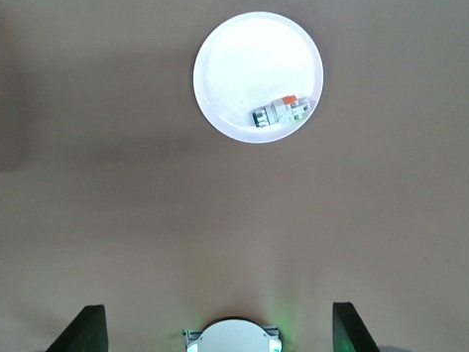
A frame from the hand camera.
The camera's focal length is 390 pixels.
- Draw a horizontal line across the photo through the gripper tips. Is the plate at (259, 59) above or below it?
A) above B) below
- A
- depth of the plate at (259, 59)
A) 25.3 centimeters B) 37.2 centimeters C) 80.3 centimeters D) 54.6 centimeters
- D
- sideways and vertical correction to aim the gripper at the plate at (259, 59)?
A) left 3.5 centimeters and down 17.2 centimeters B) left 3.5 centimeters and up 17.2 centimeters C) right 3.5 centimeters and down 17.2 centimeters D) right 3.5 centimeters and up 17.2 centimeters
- D
